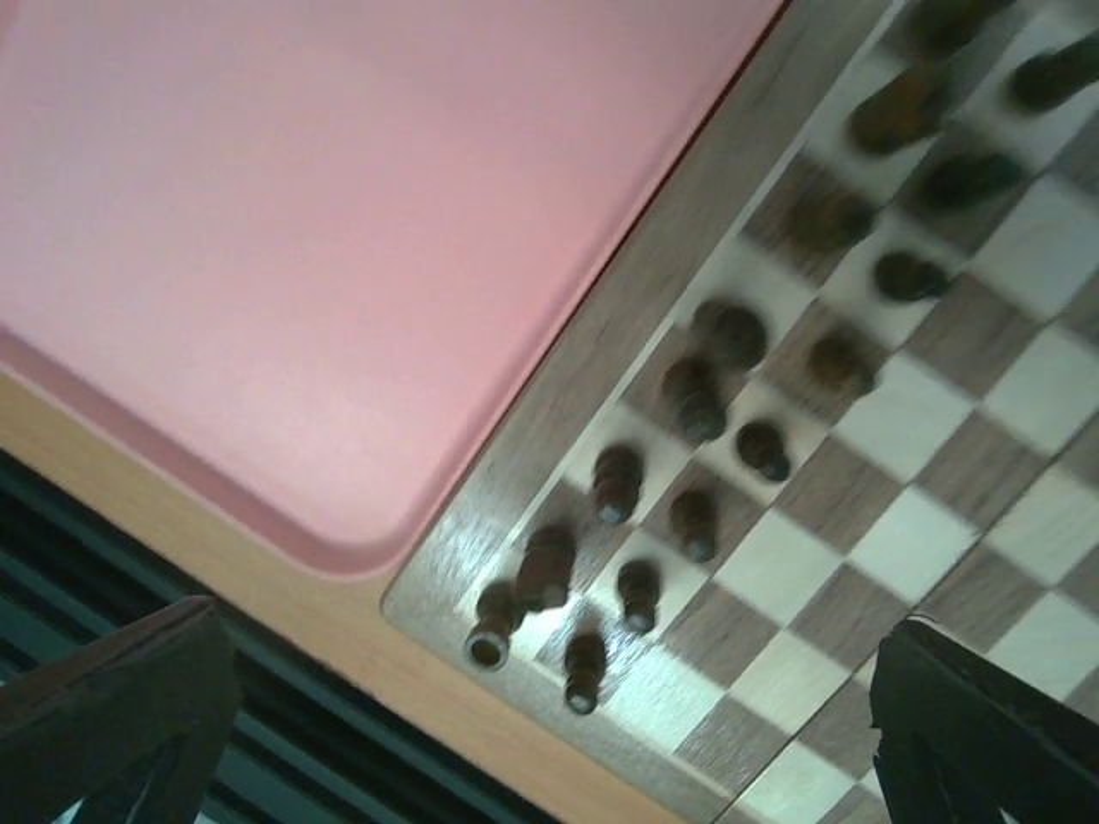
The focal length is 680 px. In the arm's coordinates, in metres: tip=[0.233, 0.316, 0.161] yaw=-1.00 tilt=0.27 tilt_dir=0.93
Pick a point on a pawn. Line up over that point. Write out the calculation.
Pawn: pixel (689, 387)
Going straight down, the gripper lands at: (598, 441)
Error right in the picture ≈ 0.025 m
Error up in the picture ≈ 0.023 m
Picture right, in the arm's axes = (cos(yaw), sin(yaw)) = (cos(-1.00), sin(-1.00)) = (0.540, -0.841)
Picture up, in the arm's axes = (-sin(yaw), cos(yaw)) = (0.841, 0.540)
Move = error right * picture right + error up * picture up = 0.025 * (0.540, -0.841) + 0.023 * (0.841, 0.540) = (0.033, -0.009) m
Goal = tip + move = (0.233, 0.316) + (0.033, -0.009) = (0.266, 0.307) m
Length of the move = sqrt(0.033^2 + (-0.009)^2) = 0.034 m
Lined up to begin with (within 0.02 m)? 0.034 >= 0.02, so no
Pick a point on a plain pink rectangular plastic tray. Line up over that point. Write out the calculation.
Plain pink rectangular plastic tray: pixel (306, 227)
Going straight down, the gripper lands at: (598, 441)
Error right in the picture ≈ -0.105 m
Error up in the picture ≈ 0.069 m
Picture right, in the arm's axes = (cos(yaw), sin(yaw)) = (cos(-1.00), sin(-1.00)) = (0.540, -0.841)
Picture up, in the arm's axes = (-sin(yaw), cos(yaw)) = (0.841, 0.540)
Move = error right * picture right + error up * picture up = -0.105 * (0.540, -0.841) + 0.069 * (0.841, 0.540) = (0.001, 0.126) m
Goal = tip + move = (0.233, 0.316) + (0.001, 0.126) = (0.234, 0.442) m
Length of the move = sqrt(0.001^2 + 0.126^2) = 0.126 m
Lined up to begin with (within 0.02 m)? 0.126 >= 0.02, so no
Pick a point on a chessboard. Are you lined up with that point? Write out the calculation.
Chessboard: pixel (936, 493)
Going straight down, the gripper lands at: (598, 441)
Error right in the picture ≈ 0.106 m
Error up in the picture ≈ -0.013 m
Picture right, in the arm's axes = (cos(yaw), sin(yaw)) = (cos(-1.00), sin(-1.00)) = (0.540, -0.841)
Picture up, in the arm's axes = (-sin(yaw), cos(yaw)) = (0.841, 0.540)
Move = error right * picture right + error up * picture up = 0.106 * (0.540, -0.841) + (-0.013) * (0.841, 0.540) = (0.046, -0.096) m
Goal = tip + move = (0.233, 0.316) + (0.046, -0.096) = (0.279, 0.220) m
Length of the move = sqrt(0.046^2 + (-0.096)^2) = 0.106 m
Lined up (within 0.02 m)? 0.106 >= 0.02, so no
